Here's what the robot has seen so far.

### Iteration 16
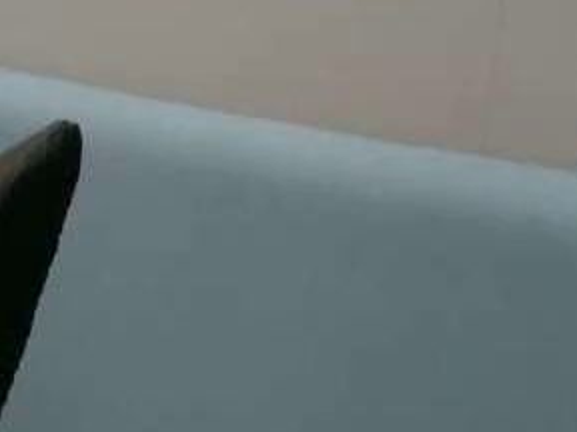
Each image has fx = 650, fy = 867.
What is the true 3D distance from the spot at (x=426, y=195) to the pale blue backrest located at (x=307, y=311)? 16.0 centimetres
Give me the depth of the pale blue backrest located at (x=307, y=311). 72.0 centimetres

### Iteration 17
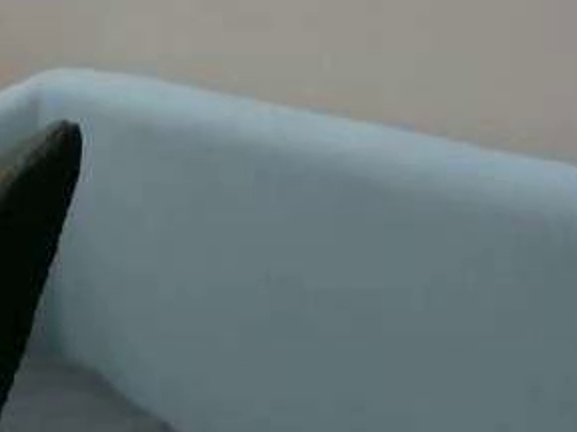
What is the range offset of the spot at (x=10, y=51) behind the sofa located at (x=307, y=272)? 48.0 centimetres
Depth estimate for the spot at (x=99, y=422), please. 96.5 centimetres

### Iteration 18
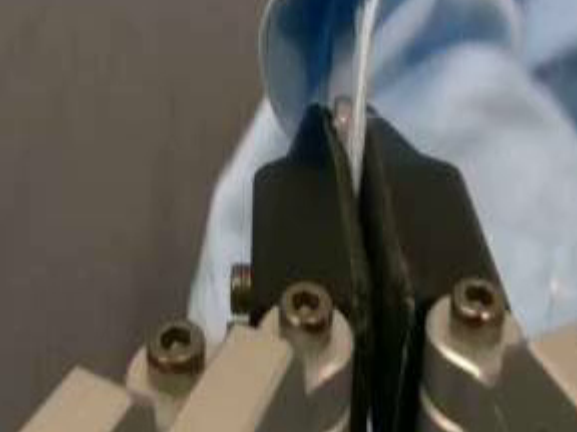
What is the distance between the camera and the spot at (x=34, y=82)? 33.6 centimetres
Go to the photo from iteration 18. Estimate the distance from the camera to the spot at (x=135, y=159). 32.4 centimetres
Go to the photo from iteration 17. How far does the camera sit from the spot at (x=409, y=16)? 86.1 centimetres
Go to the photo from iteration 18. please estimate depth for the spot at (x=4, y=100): 32.3 centimetres
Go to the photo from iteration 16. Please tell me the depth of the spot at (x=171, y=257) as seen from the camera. 74.8 centimetres
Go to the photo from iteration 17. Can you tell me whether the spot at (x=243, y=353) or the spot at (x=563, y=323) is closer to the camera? the spot at (x=563, y=323)
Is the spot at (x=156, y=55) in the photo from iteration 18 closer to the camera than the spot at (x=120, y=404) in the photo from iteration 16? yes
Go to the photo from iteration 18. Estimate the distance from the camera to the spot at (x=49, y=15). 37.2 centimetres
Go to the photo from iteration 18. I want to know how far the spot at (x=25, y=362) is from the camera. 24.5 centimetres
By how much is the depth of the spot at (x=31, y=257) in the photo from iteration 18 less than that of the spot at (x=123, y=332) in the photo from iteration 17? 80.7 centimetres
